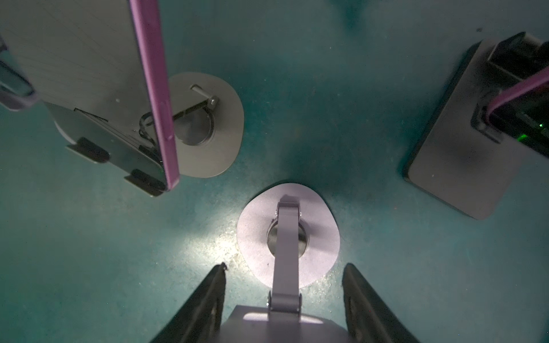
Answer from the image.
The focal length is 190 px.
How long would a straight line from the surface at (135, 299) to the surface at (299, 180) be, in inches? ~7.4 in
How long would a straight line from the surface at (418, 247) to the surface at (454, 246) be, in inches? ~1.2 in
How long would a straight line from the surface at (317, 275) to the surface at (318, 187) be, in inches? ~2.7 in
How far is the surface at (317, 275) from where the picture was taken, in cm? ~16.0 cm
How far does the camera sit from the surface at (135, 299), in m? ~0.182 m
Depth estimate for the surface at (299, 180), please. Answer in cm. ~16.4 cm
